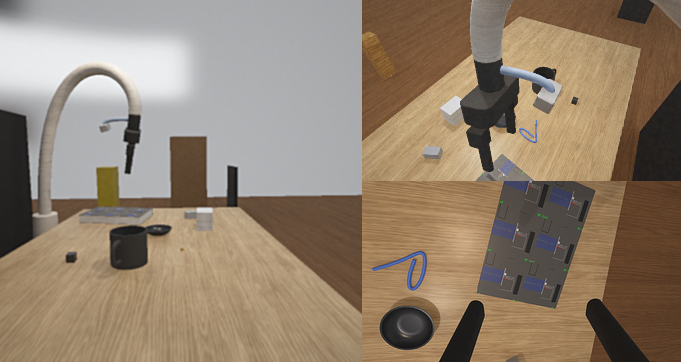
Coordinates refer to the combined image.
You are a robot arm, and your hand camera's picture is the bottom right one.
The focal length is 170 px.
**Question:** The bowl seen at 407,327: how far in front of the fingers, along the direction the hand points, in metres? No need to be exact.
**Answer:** Close to 0.13m.

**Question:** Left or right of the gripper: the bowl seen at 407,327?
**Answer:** Left.

